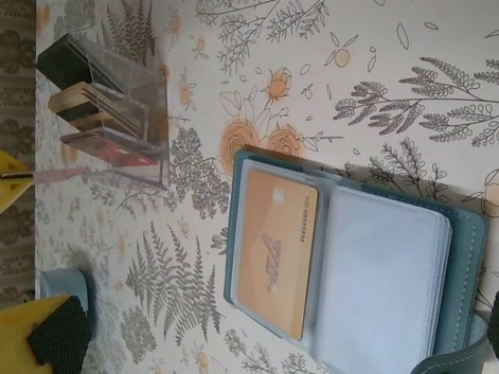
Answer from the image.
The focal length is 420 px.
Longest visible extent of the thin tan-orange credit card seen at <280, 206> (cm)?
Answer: 8.6 cm
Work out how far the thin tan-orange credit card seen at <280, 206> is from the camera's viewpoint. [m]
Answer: 0.232 m
